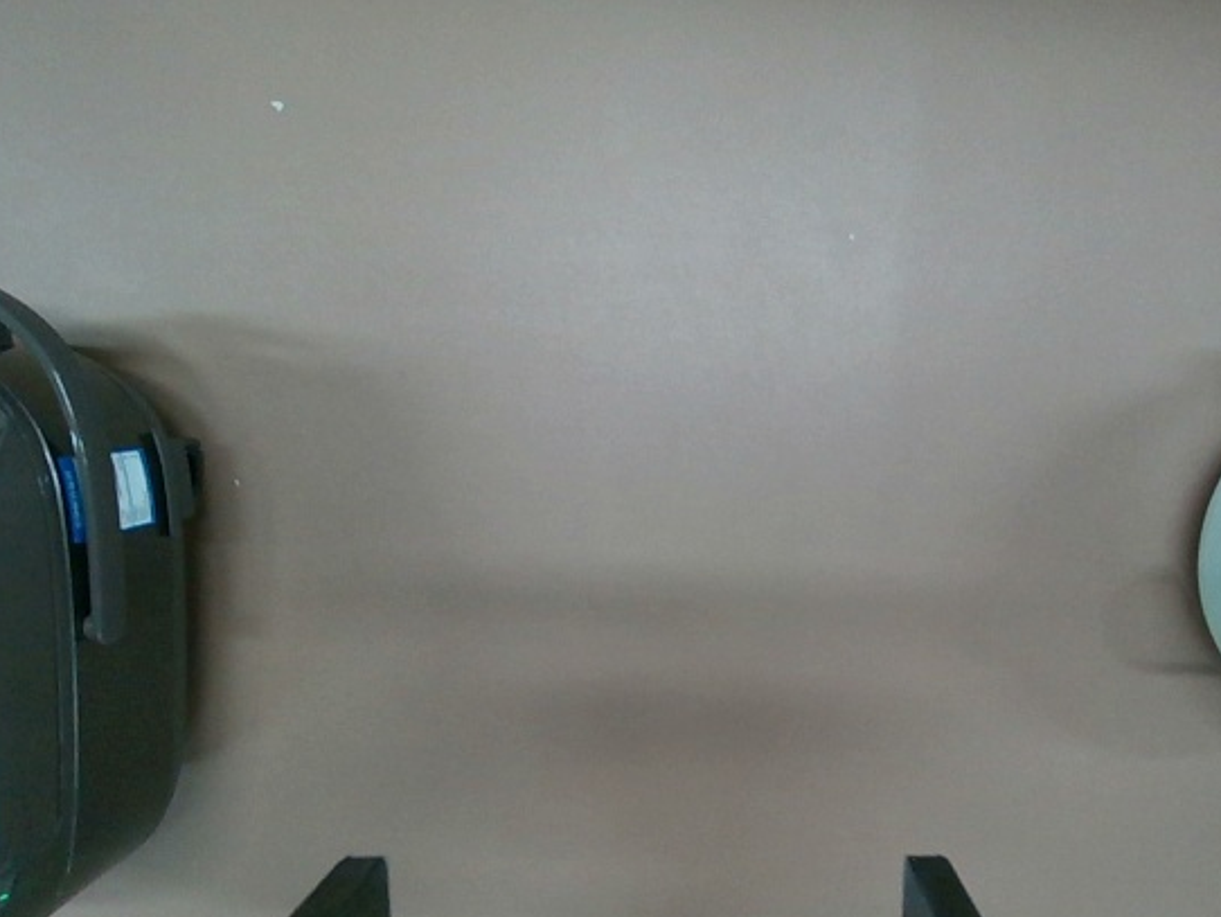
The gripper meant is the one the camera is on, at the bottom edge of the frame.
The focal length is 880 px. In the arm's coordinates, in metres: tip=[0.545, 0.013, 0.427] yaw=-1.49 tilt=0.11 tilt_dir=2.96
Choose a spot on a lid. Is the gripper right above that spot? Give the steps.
Lid: pixel (23, 575)
Where the gripper would land: (705, 516)
Error right in the image ≈ -0.334 m
Error up in the image ≈ 0.004 m
Image right, in the arm's axes = (cos(yaw), sin(yaw)) = (cos(-1.49), sin(-1.49)) = (0.081, -0.997)
Image up, in the arm's axes = (-sin(yaw), cos(yaw)) = (0.997, 0.081)
Move = error right · image right + error up · image up = -0.334 · (0.081, -0.997) + 0.004 · (0.997, 0.081) = (-0.023, 0.333) m
Target = tip + move = (0.545, 0.013) + (-0.023, 0.333) = (0.522, 0.346) m
Distance to move = √((-0.023)² + 0.333²) = 0.334 m
Lined up (within 0.02 m)? 0.334 ≥ 0.02, so no
